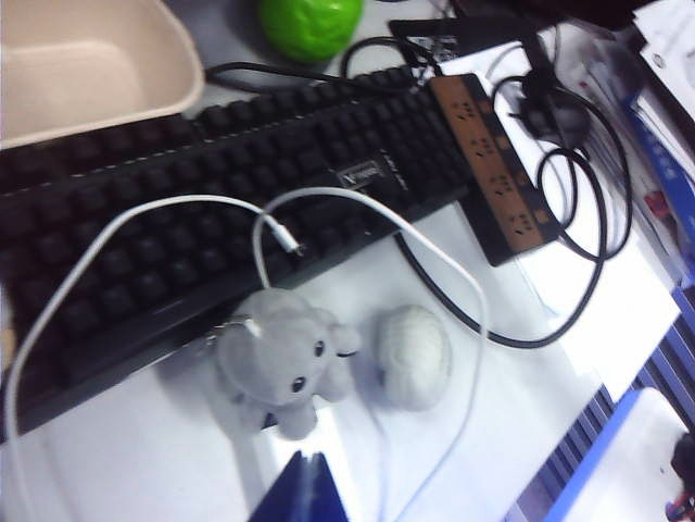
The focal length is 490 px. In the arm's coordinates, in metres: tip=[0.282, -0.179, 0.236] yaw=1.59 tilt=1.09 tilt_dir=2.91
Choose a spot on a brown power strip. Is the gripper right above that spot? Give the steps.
Brown power strip: at (494, 163)
Where the gripper would land: (159, 513)
Gap right in the image ≈ 0.242 m
Gap up in the image ≈ 0.313 m
Image right, in the arm's axes = (cos(yaw), sin(yaw)) = (cos(1.59), sin(1.59)) = (-0.019, 1.000)
Image up, in the arm's axes = (-sin(yaw), cos(yaw)) = (-1.000, -0.019)
Move = gap right · image right + gap up · image up = 0.242 · (-0.019, 1.000) + 0.313 · (-1.000, -0.019) = (-0.318, 0.236) m
Goal = tip + move = (0.282, -0.179) + (-0.318, 0.236) = (-0.036, 0.057) m
Distance to move = √((-0.318)² + 0.236²) = 0.396 m
Lined up (within 0.02 m)? 0.396 ≥ 0.02, so no
